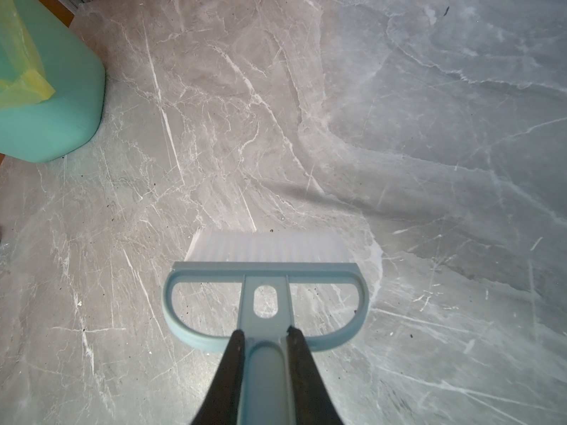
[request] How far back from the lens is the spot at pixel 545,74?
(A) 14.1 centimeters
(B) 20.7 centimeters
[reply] B
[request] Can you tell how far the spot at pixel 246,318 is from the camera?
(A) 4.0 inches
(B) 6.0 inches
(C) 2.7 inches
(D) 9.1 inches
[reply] A
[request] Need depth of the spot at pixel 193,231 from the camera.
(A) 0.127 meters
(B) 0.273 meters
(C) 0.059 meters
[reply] B
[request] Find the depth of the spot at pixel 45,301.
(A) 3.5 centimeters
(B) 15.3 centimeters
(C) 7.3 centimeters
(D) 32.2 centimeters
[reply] D
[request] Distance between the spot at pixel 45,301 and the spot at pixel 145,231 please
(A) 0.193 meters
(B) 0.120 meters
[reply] A
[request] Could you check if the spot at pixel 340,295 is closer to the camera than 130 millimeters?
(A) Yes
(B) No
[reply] B
